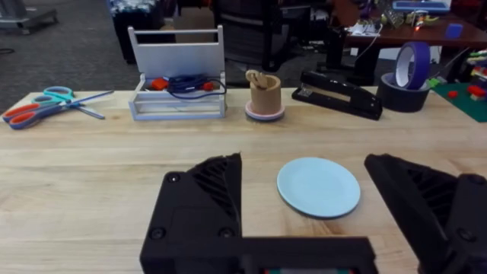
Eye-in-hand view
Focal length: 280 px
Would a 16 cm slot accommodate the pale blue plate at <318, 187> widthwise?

yep

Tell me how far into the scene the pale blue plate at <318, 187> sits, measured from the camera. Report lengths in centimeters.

39.4 cm

